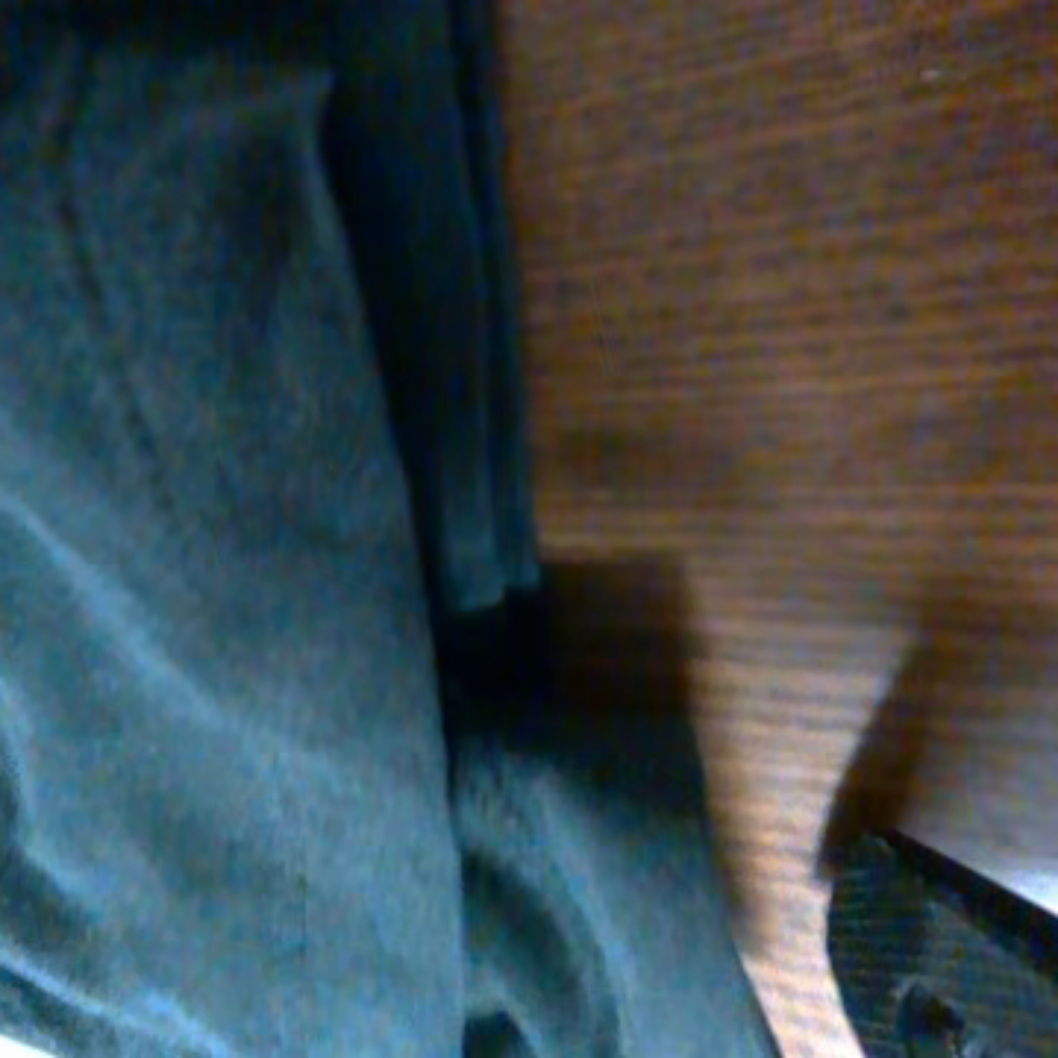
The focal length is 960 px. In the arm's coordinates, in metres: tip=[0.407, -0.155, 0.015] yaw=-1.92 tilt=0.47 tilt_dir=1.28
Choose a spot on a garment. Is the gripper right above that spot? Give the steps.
Garment: at (98, 451)
Spot straight below the gripper: (451, 788)
Gap right in the picture ≈ -0.042 m
Gap up in the picture ≈ 0.034 m
Picture right, in the arm's axes = (cos(yaw), sin(yaw)) = (cos(-1.92), sin(-1.92)) = (-0.342, -0.940)
Picture up, in the arm's axes = (-sin(yaw), cos(yaw)) = (0.940, -0.342)
Move = gap right × picture right + gap up × picture up = -0.042 × (-0.342, -0.940) + 0.034 × (0.940, -0.342) = (0.046, 0.028) m
New position = tip + move = (0.407, -0.155) + (0.046, 0.028) = (0.453, -0.127) m
Distance to move = √(0.046² + 0.028²) = 0.054 m
Lined up (within 0.02 m)? 0.054 ≥ 0.02, so no
